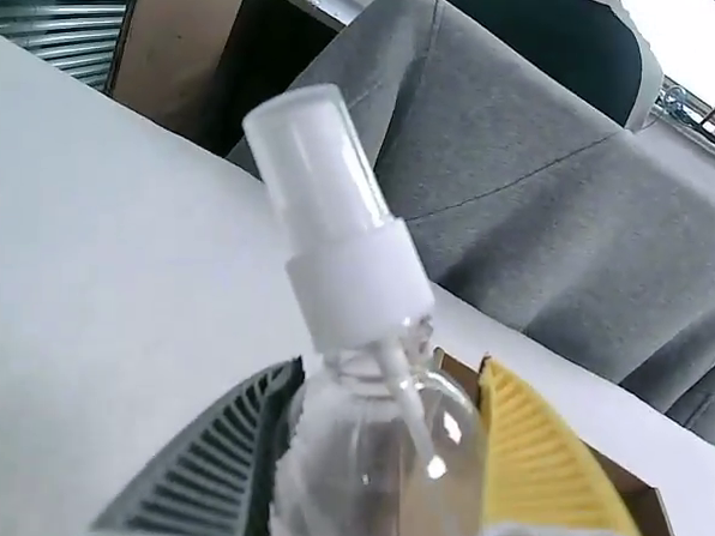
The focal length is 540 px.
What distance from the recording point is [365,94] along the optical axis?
1.524 feet

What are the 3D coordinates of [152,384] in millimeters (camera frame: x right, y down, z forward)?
(-100, 57, 268)

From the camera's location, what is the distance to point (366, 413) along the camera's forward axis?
0.423ft

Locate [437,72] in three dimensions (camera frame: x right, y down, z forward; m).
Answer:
(0.067, -0.164, 0.454)

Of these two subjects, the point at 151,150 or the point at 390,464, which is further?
the point at 151,150

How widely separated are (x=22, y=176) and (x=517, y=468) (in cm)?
35.4

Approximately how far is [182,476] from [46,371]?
0.584ft

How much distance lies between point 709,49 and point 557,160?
7.922 ft

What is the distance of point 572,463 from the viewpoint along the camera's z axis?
0.107 metres

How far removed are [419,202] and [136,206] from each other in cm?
24.9

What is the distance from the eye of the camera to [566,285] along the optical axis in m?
0.529

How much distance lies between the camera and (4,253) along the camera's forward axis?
290mm

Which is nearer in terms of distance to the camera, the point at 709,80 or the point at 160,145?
the point at 160,145

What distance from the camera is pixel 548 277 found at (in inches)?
20.29

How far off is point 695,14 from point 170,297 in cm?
270.8

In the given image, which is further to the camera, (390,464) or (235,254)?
(235,254)

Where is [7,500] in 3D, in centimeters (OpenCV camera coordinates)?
(-12.8, 8.5, 20.0)

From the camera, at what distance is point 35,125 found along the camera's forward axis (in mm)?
398

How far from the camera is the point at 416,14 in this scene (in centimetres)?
43.6

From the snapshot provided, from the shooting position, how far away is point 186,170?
0.441 m

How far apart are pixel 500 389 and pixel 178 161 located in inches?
14.99

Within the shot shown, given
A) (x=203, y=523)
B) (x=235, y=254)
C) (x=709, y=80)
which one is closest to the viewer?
(x=203, y=523)

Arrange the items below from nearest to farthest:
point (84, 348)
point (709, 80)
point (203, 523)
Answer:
point (203, 523)
point (84, 348)
point (709, 80)
